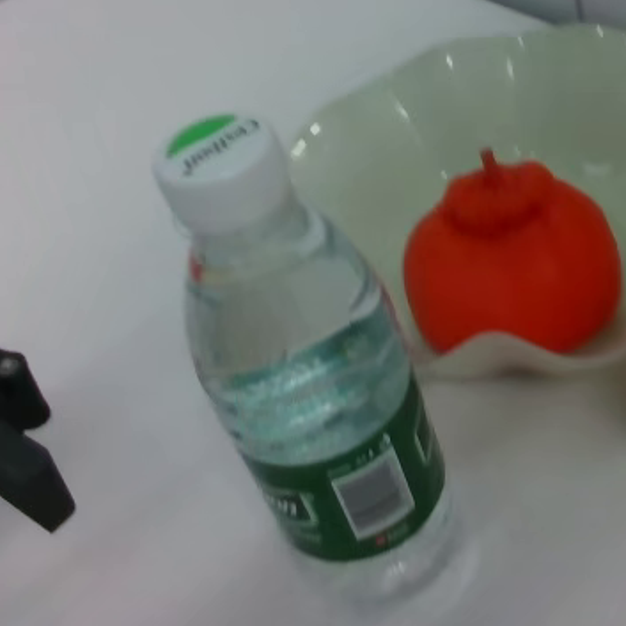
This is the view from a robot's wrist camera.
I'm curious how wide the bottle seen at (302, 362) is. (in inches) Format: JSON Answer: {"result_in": 2.3}
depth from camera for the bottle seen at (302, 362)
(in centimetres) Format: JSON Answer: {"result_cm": 29.8}
